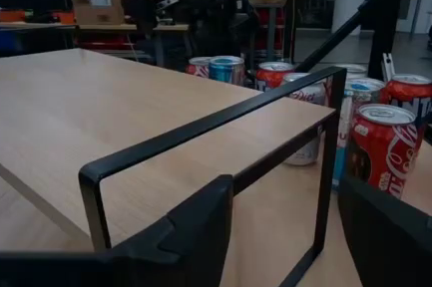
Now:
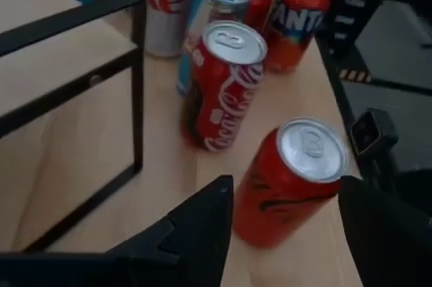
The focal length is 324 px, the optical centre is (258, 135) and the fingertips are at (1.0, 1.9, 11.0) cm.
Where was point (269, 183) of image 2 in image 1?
out of view
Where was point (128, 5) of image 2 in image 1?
[330, 75]
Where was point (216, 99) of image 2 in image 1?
[384, 161]
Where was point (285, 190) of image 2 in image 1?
out of view
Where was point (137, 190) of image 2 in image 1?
[321, 273]
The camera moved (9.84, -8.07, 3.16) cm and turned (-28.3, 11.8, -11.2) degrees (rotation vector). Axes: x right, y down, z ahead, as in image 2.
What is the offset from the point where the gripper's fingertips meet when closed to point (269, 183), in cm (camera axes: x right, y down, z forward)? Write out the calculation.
In image 1: out of view, so can't triangulate
Depth ≈ 21.9 cm
Right of the camera = (x - centre x) × depth / focal length = (269 - 258) × 21.9 / 324 = 0.7 cm
Down from the camera = (y - centre y) × depth / focal length = (183 - 135) × 21.9 / 324 = 3.2 cm
Offset = (right, down, depth) - fingertips = (0.7, 3.2, 21.9) - (1.0, 1.9, 11.0) = (-0.3, 1.3, 10.9) cm
Between the fingers? no
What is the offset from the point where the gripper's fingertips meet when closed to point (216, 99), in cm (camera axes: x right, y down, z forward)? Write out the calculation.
In image 1: (384, 161)
Lens distortion: small
With the camera's turn undone = (384, 161) rotated by (28.3, -11.8, 11.2) degrees = (326, 16)
Disparity in x = 326 - 216 = 110 px
Pixels from centre = 326 - 258 = 68 px
Depth = (focal length × move right - pixels from centre × move ahead) / disparity = (324 × 9.84 - 68 × 3.16) / 110 = (3188.16 - 214.88) / 110 = 2973.28 / 110 = 27.0 cm
Right of the camera = (x - centre x) × depth / focal length = (216 - 258) × 27.0 / 324 = -3.5 cm
Down from the camera = (y - centre y) × depth / focal length = (99 - 135) × 27.0 / 324 = -3.0 cm
Offset = (right, down, depth) - fingertips = (-3.5, -3.0, 27.0) - (1.0, 1.9, 11.0) = (-4.5, -4.9, 16.0) cm
Between the fingers? no
